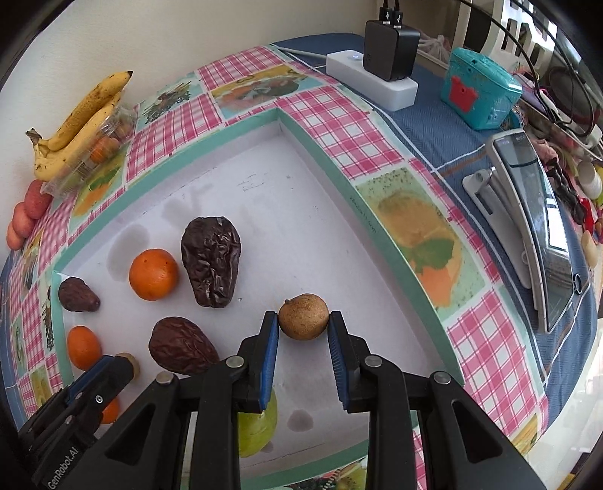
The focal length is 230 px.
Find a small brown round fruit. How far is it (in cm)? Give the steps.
Location: (302, 315)
Endpoints: (296, 296), (311, 339)
Span in the image = sqrt((311 - 296)^2 + (339 - 296)^2) = 46 px
Actual span ≈ 2.4 cm
Depth = focal length * actual span / span in the image = 230 * 2.4 / 46 = 12.0 cm
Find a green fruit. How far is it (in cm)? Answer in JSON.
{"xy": [256, 427], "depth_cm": 8.9}
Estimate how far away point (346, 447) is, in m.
0.100
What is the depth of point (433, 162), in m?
0.166
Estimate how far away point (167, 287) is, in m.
0.131
